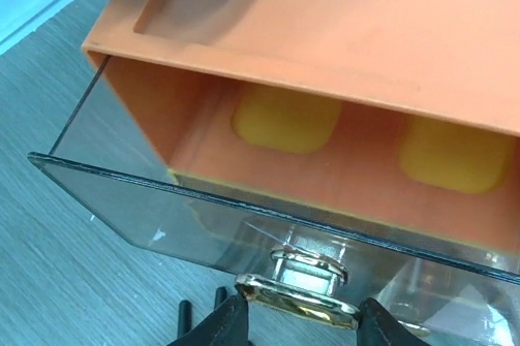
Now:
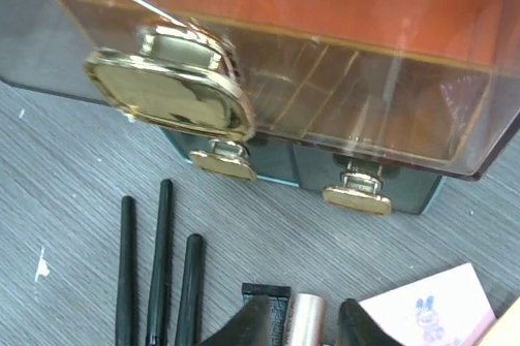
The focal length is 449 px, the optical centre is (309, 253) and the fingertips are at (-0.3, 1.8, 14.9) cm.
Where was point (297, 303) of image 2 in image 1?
out of view
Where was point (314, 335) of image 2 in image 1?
out of view
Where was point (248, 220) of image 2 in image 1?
[294, 329]
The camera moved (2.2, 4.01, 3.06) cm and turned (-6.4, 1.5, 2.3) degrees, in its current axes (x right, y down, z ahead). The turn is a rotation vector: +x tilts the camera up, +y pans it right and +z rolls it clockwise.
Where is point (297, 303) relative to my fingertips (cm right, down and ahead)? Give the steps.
In image 1: out of view, so can't triangulate
Depth: about 25.8 cm
Right of the camera = (x - centre x) * depth / focal length = (297 - 309) * 25.8 / 449 = -0.7 cm
Down from the camera = (y - centre y) * depth / focal length = (303 - 253) * 25.8 / 449 = 2.9 cm
From the fingertips = (right, down, depth) - fingertips = (-0.7, 2.9, 25.8) - (-0.3, 1.8, 14.9) = (-0.4, 1.1, 10.9) cm
Between the fingers? no
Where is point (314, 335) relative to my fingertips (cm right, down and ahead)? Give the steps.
In image 1: out of view, so can't triangulate
Depth: about 25.5 cm
Right of the camera = (x - centre x) * depth / focal length = (314 - 309) * 25.5 / 449 = 0.3 cm
Down from the camera = (y - centre y) * depth / focal length = (335 - 253) * 25.5 / 449 = 4.7 cm
From the fingertips = (right, down, depth) - fingertips = (0.3, 4.7, 25.5) - (-0.3, 1.8, 14.9) = (0.6, 2.9, 10.6) cm
Between the fingers? no
